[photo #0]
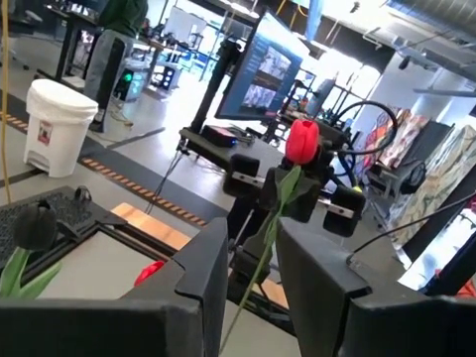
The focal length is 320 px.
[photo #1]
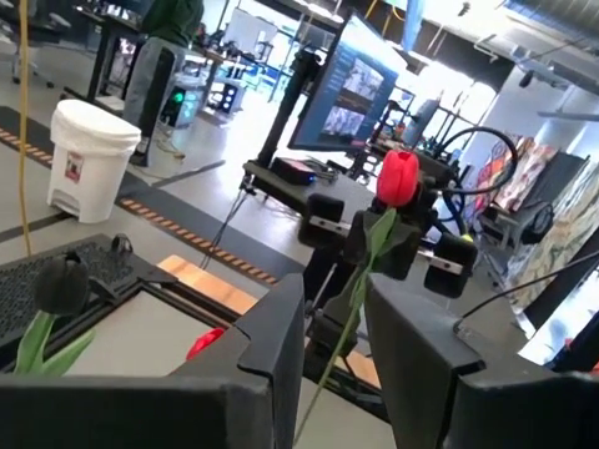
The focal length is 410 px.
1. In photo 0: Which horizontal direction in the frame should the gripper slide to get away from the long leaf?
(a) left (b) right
(b)
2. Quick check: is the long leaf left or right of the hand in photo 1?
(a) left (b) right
(a)
